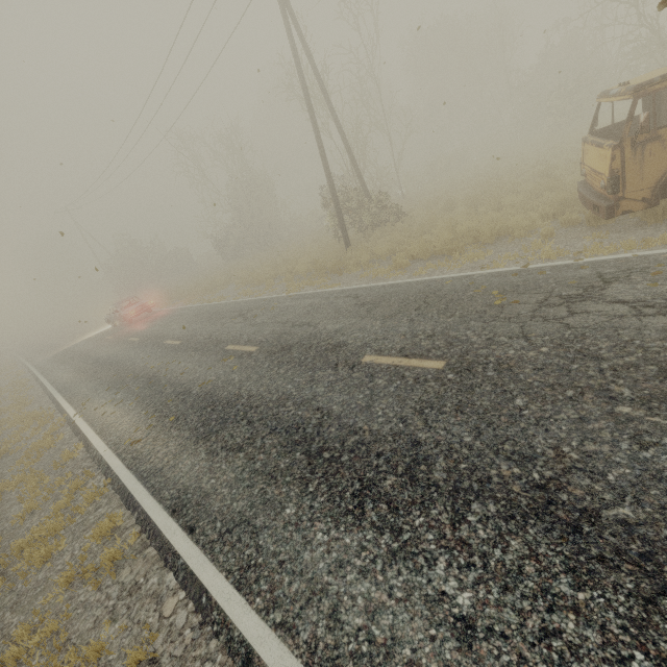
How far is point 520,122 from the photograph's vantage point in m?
27.2

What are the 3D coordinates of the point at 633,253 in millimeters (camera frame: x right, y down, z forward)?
(5145, -1369, 5727)

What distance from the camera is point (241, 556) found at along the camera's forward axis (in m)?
3.48

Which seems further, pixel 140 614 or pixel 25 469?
pixel 25 469

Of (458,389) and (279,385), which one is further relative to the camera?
(279,385)

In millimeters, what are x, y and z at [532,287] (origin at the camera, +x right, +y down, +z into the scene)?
(3518, -822, 5910)

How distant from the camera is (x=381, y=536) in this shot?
304 centimetres

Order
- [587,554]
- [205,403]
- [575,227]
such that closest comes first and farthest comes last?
[587,554]
[205,403]
[575,227]

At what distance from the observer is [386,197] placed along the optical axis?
16250 mm

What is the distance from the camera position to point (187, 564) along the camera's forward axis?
12.1 feet

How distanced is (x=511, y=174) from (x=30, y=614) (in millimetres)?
19462

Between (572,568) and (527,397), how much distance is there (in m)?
1.75

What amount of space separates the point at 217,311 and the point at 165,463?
9738mm

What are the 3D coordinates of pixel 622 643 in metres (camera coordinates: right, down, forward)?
(1.68, 1.80, 1.94)

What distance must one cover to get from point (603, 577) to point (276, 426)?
3.96 meters

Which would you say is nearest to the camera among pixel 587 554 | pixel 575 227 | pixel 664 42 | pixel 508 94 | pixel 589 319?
pixel 587 554

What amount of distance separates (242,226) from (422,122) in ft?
74.9

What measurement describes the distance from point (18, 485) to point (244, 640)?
7882mm

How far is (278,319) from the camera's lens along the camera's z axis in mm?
9859

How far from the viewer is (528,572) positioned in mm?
2385

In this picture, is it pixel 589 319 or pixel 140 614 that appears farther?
pixel 589 319

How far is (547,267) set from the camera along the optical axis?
21.2 ft

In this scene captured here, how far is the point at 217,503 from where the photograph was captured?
426 cm
